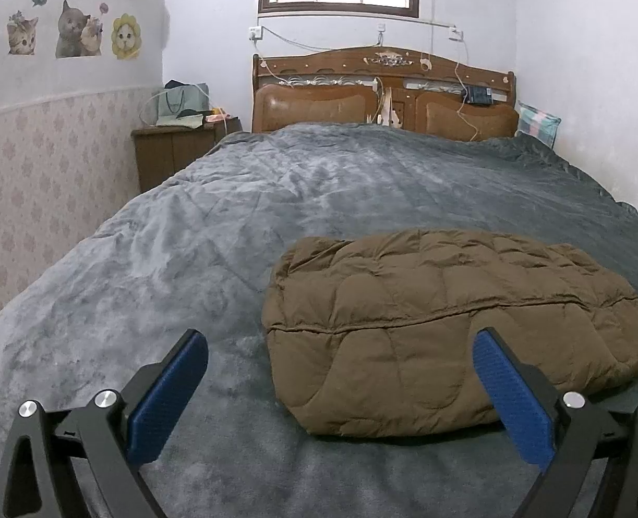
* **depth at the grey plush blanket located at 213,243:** 1.8 feet
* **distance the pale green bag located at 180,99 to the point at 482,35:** 7.5 feet
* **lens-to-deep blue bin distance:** no deep blue bin in view
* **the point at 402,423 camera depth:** 0.8 feet
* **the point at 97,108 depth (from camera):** 4.4 feet
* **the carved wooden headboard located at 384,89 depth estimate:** 6.2 feet
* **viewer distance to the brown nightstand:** 6.0 feet
